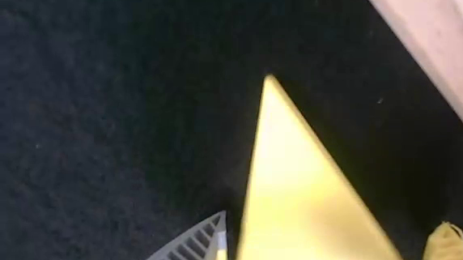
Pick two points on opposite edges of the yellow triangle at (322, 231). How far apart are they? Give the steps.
Real span ~ 4.3 cm
Edges: (243, 218), (392, 243)
Apparent span = sqrt((392 - 243)**2 + (243 - 218)**2) = 151 px
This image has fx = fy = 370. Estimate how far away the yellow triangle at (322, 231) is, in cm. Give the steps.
Distance from the camera = focal length * real span / apparent span = 370 * 4.3 / 151 = 10.5 cm
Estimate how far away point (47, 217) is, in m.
0.114
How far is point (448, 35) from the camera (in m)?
0.089
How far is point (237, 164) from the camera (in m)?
0.106
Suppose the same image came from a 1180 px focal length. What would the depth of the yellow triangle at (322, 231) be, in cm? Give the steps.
Distance from the camera = focal length * real span / apparent span = 1180 * 4.3 / 151 = 33.6 cm
